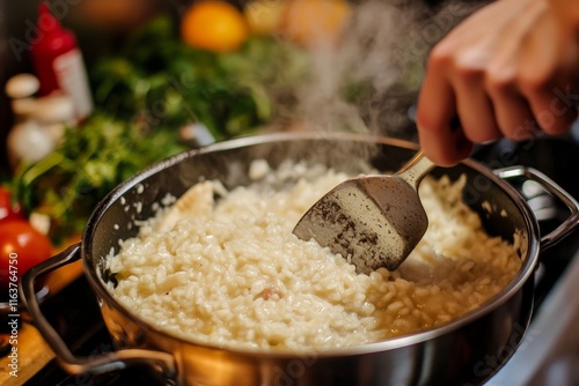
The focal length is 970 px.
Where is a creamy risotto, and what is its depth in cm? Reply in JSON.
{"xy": [292, 275], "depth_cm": 62.1}
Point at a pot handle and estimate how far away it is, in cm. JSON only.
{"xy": [60, 346], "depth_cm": 52.4}
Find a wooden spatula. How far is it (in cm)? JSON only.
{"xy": [371, 217], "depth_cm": 65.9}
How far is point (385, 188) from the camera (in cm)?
65.3
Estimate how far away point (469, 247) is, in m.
0.698
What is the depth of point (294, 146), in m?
0.754
